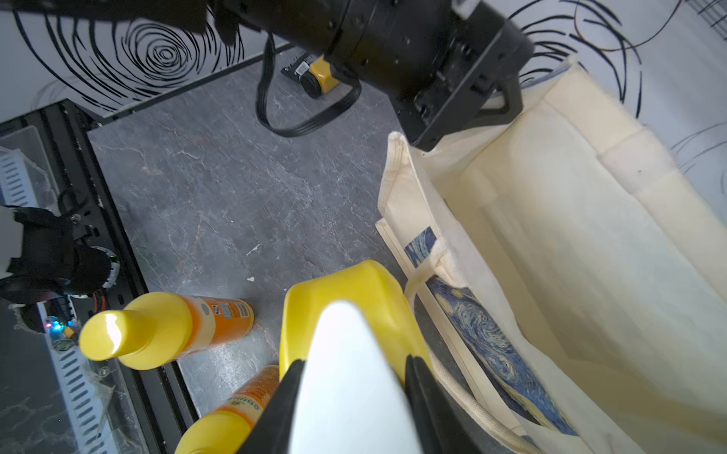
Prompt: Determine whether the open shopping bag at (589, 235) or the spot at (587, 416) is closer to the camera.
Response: The spot at (587, 416)

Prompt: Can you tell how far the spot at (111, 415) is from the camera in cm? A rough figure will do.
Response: 34 cm

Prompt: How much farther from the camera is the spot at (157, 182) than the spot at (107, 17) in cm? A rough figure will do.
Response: 34 cm

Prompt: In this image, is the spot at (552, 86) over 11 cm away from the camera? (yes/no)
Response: Yes

